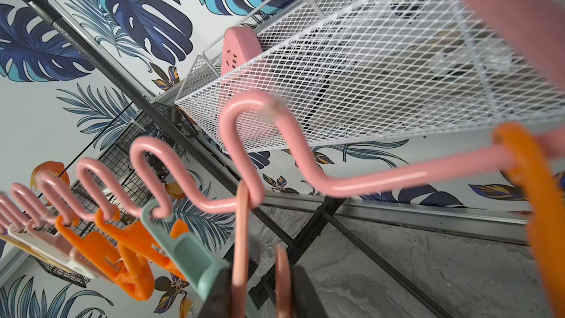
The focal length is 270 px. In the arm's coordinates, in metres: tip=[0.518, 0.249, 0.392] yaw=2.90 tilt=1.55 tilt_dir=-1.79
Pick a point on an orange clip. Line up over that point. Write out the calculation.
Orange clip: pixel (559, 274)
Where the gripper would land: below the picture
Gap right in the picture ~ 0.073 m
Gap up in the picture ~ -0.022 m (measured in the arm's xy plane; from this camera angle, the point appears above the landing spot)
Picture right, in the arm's axes = (cos(yaw), sin(yaw)) = (cos(2.90), sin(2.90)) = (-0.971, 0.239)
Picture up, in the arm's axes = (-sin(yaw), cos(yaw)) = (-0.239, -0.971)
Move = gap right * picture right + gap up * picture up = 0.073 * (-0.971, 0.239) + (-0.022) * (-0.239, -0.971) = (-0.066, 0.039) m
Goal = tip + move = (0.518, 0.249) + (-0.066, 0.039) = (0.452, 0.288) m
Distance to move = sqrt((-0.066)**2 + 0.039**2) = 0.077 m
Already lined up (within 0.02 m)? 0.077 >= 0.02, so no
